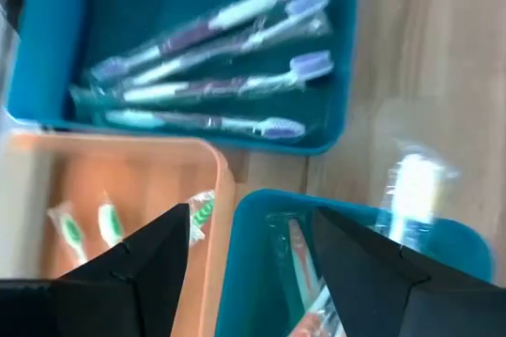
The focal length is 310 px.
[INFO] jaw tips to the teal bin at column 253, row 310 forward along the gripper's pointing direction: 68 mm
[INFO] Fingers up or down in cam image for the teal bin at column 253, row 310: down
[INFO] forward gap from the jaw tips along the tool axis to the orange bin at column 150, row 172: 149 mm
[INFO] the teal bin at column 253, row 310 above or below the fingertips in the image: below
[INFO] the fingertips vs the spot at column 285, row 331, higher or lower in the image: higher
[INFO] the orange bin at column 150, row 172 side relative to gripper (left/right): left
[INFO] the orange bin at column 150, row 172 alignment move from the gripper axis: 74 mm to the left, 35 mm down
